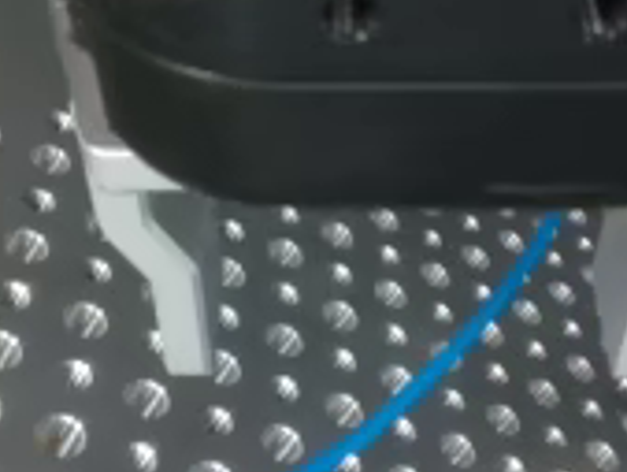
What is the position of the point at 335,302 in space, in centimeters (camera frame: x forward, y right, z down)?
(25.7, 0.5, 1.5)

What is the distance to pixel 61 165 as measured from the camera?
0.799 ft

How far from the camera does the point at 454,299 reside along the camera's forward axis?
0.281 m

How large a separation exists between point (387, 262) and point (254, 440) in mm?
78

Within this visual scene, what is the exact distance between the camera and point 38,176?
23.7 centimetres

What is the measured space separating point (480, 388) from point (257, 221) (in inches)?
2.56

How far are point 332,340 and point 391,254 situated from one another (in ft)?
0.140

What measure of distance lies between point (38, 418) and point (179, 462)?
0.026 m

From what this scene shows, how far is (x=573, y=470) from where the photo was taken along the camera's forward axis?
0.257 meters

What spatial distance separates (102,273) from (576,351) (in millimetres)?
131

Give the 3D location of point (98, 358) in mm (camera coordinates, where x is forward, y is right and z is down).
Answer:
(210, -40, 23)

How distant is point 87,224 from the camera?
0.234 m

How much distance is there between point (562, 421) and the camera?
268 millimetres

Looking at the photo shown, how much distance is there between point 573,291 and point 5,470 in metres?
0.180

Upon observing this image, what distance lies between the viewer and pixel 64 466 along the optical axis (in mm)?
189

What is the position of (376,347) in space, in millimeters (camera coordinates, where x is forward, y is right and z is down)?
(252, 14, 25)

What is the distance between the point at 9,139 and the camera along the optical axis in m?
0.241

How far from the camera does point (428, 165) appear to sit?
0.290 feet
